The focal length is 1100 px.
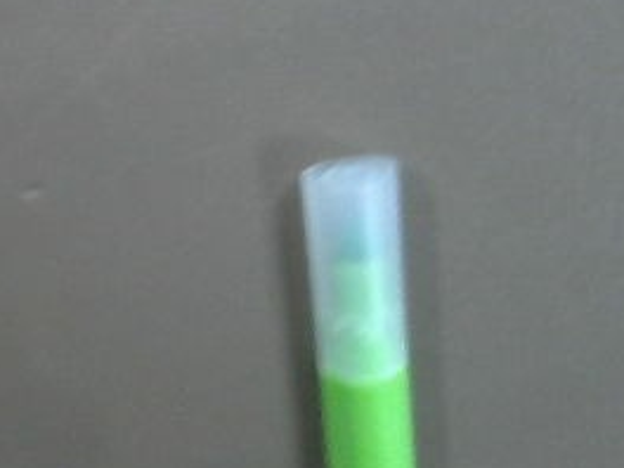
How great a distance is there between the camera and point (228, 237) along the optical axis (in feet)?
0.621

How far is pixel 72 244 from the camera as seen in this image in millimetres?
184

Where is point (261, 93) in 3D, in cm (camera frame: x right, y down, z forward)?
(-0.8, -2.3, 18.3)

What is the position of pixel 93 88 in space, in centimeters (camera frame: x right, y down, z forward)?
(-3.6, -2.4, 17.7)

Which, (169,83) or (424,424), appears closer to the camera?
(169,83)

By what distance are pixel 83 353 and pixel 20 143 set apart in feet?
0.129

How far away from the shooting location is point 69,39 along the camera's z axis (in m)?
0.174

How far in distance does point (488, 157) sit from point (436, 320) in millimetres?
31

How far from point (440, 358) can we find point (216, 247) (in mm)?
47

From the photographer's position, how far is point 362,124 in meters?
0.188

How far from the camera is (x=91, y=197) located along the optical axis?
183 millimetres

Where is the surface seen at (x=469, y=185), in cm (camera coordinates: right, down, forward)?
(2.7, -0.8, 19.5)

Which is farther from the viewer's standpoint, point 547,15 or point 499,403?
point 499,403

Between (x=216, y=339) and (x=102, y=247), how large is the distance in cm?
2.7

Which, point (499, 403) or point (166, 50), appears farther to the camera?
point (499, 403)

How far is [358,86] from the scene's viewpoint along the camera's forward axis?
0.186 m

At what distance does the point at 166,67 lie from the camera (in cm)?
17.9

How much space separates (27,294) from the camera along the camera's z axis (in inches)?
7.30

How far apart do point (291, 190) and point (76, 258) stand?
0.127 feet

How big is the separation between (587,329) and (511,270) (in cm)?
1.9

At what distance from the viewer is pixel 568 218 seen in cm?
20.0
